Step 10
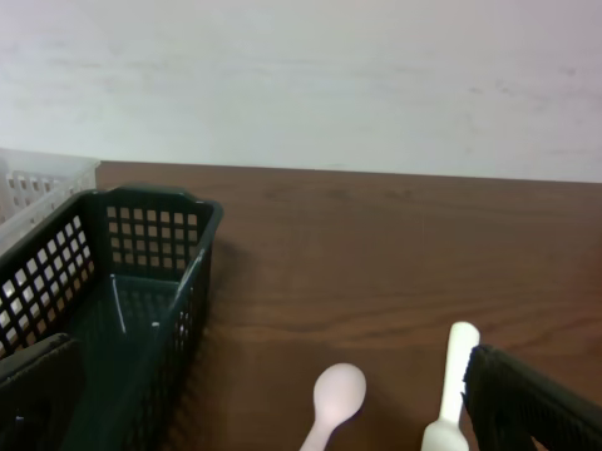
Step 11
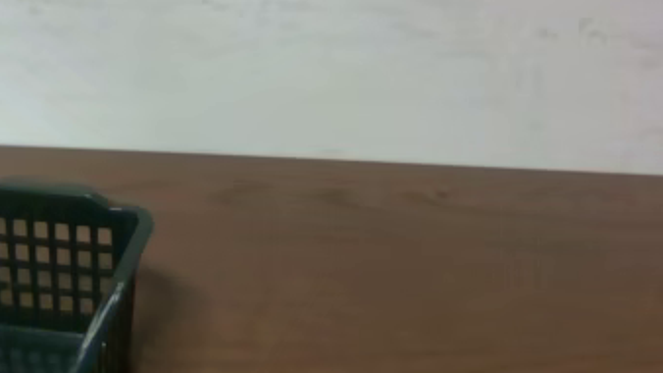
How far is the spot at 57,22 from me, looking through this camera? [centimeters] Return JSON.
{"estimate_cm": 53.5}

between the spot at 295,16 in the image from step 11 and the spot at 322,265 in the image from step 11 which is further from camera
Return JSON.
{"estimate": "spot at 295,16 in the image from step 11"}

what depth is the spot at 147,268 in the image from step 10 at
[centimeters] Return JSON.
{"estimate_cm": 36.0}

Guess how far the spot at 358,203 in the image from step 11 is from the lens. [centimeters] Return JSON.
{"estimate_cm": 55.9}

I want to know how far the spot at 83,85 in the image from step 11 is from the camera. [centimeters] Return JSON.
{"estimate_cm": 56.2}

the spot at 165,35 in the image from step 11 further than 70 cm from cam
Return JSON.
{"estimate": false}

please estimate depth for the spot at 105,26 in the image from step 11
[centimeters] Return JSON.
{"estimate_cm": 54.2}

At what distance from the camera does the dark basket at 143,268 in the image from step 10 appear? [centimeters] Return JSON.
{"estimate_cm": 36.1}

